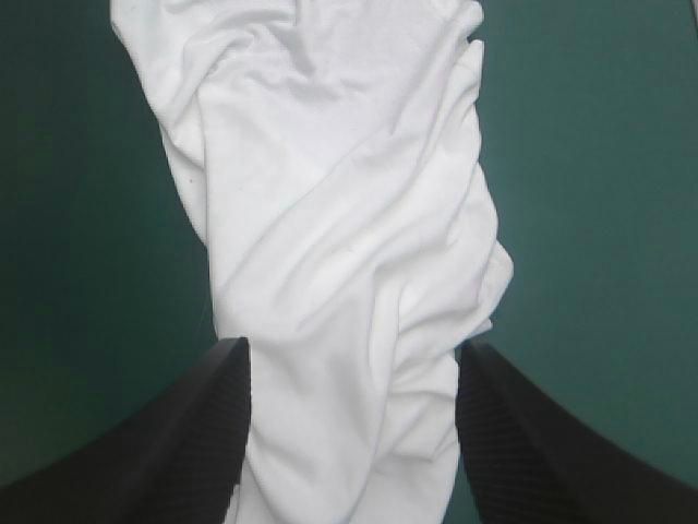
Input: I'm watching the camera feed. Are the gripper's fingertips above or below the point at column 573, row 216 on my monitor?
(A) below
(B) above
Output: A
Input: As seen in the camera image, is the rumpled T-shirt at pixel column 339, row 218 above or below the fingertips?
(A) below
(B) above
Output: B
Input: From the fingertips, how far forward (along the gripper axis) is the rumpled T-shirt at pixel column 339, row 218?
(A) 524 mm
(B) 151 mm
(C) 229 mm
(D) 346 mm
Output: C
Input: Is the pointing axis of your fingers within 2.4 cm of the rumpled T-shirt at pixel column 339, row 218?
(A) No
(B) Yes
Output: A
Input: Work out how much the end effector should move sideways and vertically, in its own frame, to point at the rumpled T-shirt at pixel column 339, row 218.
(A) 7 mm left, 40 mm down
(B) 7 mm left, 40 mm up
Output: A
